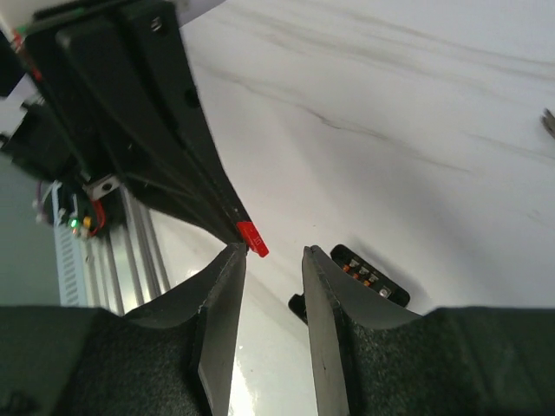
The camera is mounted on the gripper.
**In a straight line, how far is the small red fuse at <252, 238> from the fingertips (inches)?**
1.1 inches.

